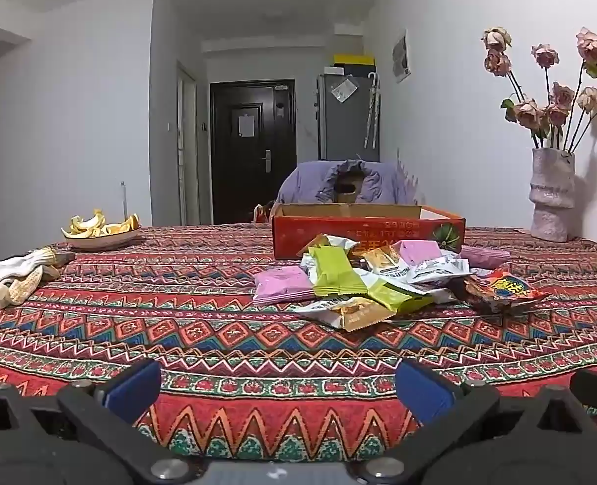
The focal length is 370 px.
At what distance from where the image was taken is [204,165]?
4.752m

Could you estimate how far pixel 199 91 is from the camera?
14.389 ft

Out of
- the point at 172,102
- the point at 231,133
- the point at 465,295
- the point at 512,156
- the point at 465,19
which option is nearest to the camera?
the point at 465,295

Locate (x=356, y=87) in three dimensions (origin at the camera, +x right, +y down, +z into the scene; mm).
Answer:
(537, -1422, 3153)

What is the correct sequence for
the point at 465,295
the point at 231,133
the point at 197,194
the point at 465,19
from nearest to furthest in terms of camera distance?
the point at 465,295, the point at 465,19, the point at 197,194, the point at 231,133

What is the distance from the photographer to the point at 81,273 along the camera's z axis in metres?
0.511

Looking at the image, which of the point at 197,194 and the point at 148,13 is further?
the point at 197,194

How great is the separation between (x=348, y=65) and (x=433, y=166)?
5.771ft

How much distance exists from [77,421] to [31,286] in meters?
0.478

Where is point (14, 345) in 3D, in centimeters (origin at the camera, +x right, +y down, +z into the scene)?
(-27.3, 9.5, 26.7)

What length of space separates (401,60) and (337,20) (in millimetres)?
1698

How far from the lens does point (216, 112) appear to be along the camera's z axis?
4.840 metres

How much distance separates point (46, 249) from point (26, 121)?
3.256m

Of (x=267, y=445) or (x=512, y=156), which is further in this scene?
(x=512, y=156)

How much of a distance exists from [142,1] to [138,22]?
0.221 m

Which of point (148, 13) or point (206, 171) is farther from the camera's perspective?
point (206, 171)

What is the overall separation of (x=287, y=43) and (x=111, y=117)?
107.24 inches

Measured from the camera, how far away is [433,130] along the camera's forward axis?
1.962m

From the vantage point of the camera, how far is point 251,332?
12.90 inches

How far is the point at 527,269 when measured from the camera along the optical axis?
0.531 metres

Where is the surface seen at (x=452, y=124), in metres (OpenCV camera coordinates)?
(0.785, -0.608, 1.695)

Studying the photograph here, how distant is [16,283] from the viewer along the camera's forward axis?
0.386 metres

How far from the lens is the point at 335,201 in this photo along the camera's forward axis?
1585 millimetres
